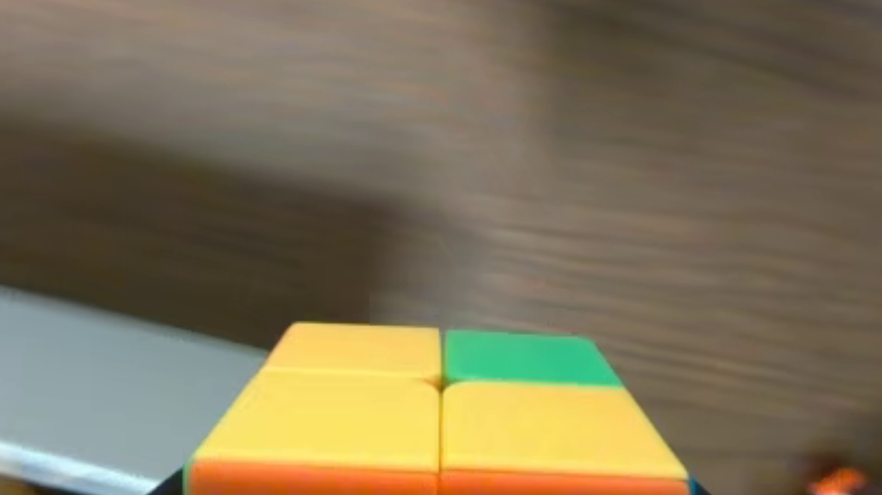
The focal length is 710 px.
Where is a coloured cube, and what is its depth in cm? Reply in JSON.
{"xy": [485, 354], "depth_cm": 10.2}
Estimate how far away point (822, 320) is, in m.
0.252
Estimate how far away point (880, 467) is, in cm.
26.0
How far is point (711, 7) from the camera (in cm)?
23.7
